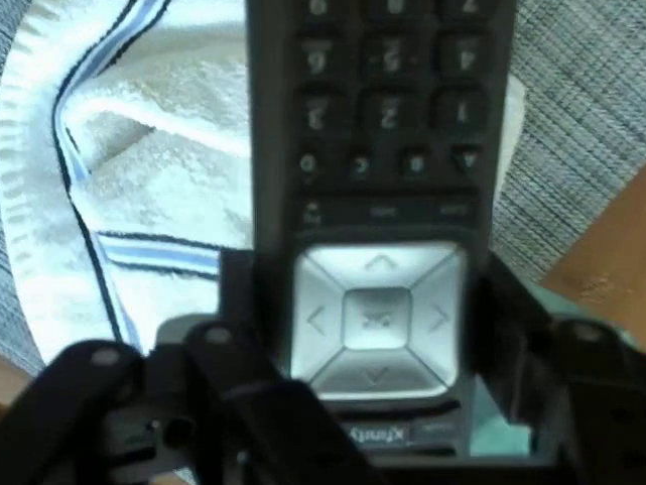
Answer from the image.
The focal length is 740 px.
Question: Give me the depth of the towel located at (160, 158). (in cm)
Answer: 30.8 cm.

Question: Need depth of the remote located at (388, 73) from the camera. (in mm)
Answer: 129 mm.

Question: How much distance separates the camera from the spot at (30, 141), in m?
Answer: 0.313 m.

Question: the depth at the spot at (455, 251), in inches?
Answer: 5.7 in.

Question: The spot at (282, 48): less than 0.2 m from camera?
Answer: Yes.

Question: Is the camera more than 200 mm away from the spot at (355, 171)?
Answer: No.

